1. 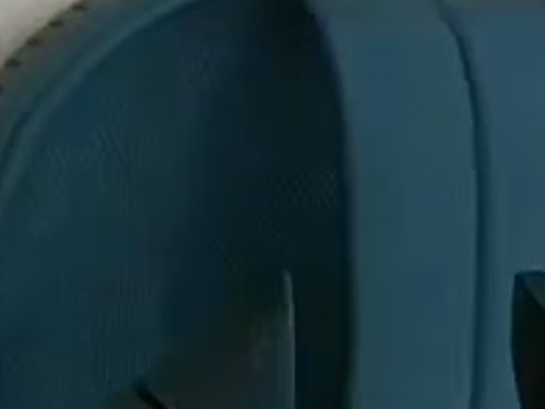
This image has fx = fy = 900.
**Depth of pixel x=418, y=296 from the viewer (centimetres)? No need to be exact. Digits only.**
14

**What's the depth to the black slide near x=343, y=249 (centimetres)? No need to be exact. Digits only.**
14

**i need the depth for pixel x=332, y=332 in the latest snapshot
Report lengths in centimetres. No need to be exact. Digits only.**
14

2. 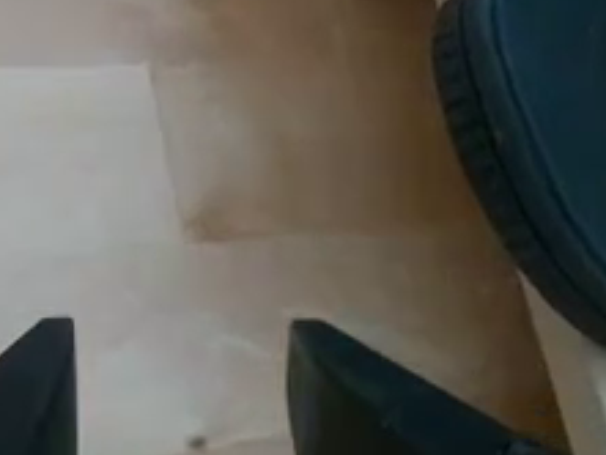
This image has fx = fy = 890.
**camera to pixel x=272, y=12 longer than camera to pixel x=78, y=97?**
yep

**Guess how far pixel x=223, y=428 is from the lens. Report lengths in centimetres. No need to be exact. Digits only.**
21

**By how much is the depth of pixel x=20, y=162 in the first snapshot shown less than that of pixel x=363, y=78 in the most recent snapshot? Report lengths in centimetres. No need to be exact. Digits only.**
12

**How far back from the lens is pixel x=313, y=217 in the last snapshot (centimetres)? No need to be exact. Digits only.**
23

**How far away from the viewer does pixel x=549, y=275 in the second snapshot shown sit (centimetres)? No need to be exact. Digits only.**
19

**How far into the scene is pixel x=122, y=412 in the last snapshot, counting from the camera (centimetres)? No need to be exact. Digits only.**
20

